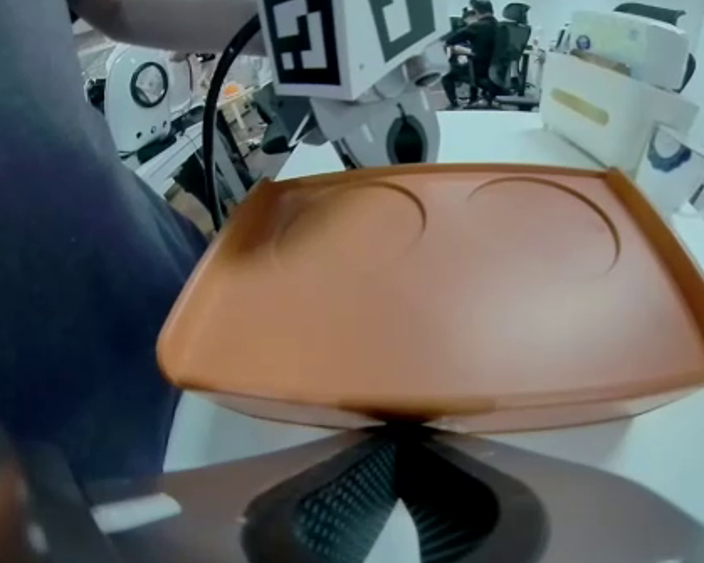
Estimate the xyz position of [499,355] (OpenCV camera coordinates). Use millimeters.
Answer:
(49, 25, 72)

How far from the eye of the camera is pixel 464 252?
0.336ft

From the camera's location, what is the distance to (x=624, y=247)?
79 mm

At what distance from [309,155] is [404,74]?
0.30m

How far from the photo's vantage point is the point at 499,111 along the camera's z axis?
0.40 meters

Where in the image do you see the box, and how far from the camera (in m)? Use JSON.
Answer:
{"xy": [444, 284], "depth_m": 0.095}

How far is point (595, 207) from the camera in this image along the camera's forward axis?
9.8 cm

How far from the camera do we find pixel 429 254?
0.11 m

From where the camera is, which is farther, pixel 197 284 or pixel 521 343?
pixel 197 284

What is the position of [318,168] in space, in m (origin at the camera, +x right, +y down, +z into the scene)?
(-0.052, -0.164, 0.363)

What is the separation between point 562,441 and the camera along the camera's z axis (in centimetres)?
8.9

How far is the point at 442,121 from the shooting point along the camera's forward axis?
0.40m

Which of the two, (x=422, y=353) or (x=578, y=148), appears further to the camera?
(x=578, y=148)

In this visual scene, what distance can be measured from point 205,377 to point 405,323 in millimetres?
85

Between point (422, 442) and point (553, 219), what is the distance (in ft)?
0.40

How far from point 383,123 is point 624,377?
0.610 feet

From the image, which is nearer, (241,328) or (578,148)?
(241,328)

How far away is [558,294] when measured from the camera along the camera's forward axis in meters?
0.08
